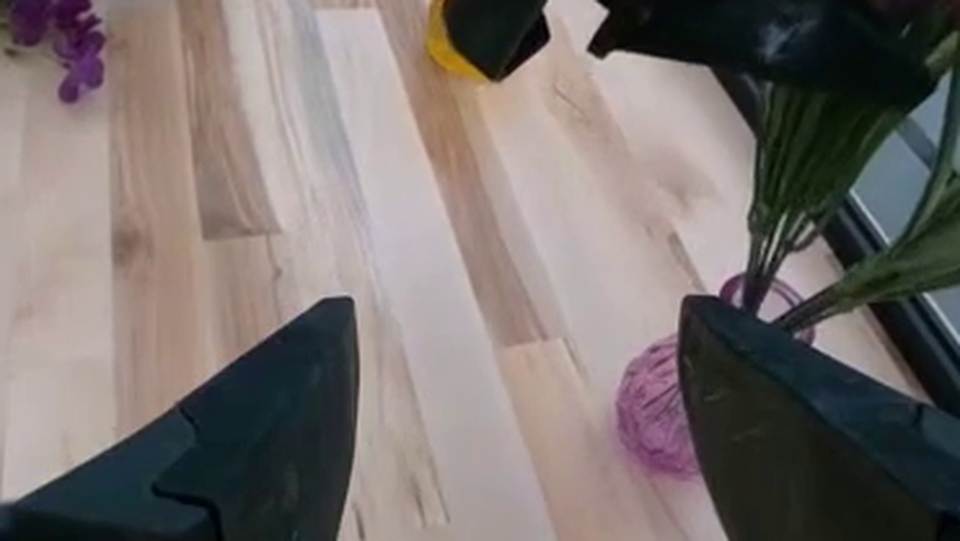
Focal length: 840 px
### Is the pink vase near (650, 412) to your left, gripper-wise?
No

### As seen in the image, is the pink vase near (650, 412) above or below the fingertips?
The pink vase near (650, 412) appears below the fingertips in the image.

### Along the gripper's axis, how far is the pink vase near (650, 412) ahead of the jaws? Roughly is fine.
0.21 meters from the fingertips.

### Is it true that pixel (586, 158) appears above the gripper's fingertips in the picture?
Yes.

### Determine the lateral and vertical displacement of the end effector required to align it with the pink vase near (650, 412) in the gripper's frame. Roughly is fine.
You'd move 0.08 meters to the right and 0.16 meters down.

